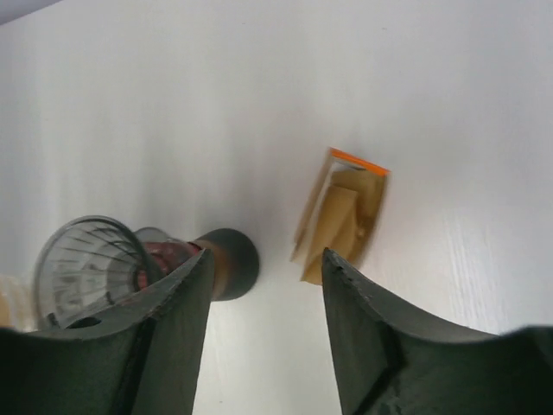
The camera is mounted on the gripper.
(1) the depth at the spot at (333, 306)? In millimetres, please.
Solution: 128 mm.
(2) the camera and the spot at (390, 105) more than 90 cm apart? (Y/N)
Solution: N.
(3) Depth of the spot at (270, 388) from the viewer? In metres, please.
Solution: 0.416 m.
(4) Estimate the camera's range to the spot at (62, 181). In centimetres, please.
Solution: 52.9 cm.
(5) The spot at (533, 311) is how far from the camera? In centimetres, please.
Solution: 33.4 cm.
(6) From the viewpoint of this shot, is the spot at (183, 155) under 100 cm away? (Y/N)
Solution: Y.
